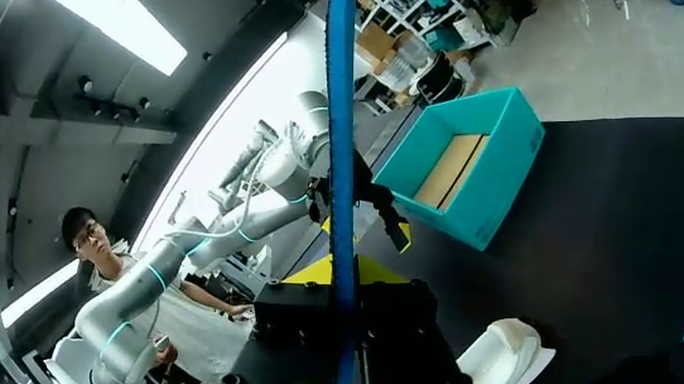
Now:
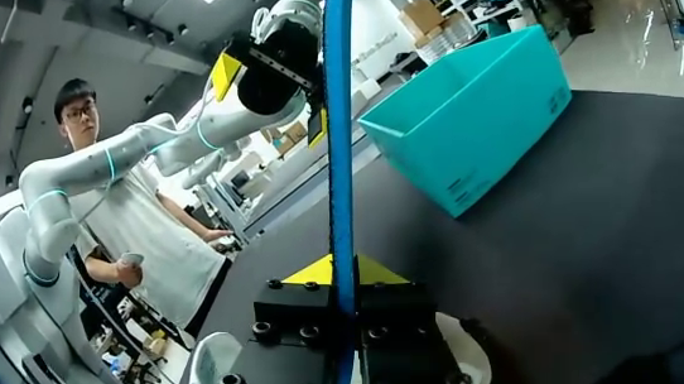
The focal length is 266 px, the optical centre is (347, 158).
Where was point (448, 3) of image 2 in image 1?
[392, 19]
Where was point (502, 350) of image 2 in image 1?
[541, 324]
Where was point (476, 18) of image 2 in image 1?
[422, 28]
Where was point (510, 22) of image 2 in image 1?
[456, 24]
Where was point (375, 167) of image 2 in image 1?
hidden
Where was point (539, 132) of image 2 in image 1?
[526, 170]
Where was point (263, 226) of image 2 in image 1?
hidden
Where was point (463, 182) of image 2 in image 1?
[484, 227]
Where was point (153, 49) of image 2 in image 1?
[121, 129]
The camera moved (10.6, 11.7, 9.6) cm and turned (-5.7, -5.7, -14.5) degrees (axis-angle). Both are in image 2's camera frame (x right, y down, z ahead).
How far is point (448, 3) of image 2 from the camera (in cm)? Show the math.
Match in image 1: (392, 19)
Lens distortion: too large to triangulate
Depth by eye ≈ 354.8 cm
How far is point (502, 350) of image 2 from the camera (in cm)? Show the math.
Match in image 1: (541, 324)
Lens distortion: too large to triangulate
Depth by eye ≈ 14.3 cm
